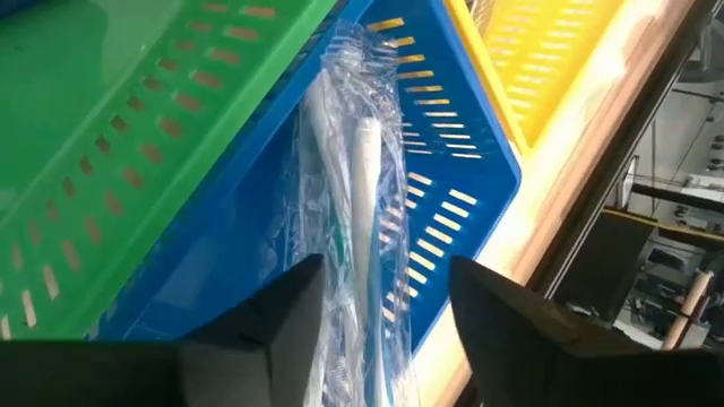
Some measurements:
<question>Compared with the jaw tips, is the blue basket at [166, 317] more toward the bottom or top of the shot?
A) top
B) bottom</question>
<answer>B)</answer>
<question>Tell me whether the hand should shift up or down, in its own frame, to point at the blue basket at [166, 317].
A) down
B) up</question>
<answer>A)</answer>
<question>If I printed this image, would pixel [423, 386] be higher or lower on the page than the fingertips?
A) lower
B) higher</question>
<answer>A)</answer>
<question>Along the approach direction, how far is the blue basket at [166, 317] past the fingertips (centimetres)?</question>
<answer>1.5 cm</answer>
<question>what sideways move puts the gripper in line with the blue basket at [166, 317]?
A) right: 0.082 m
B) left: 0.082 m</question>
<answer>B)</answer>
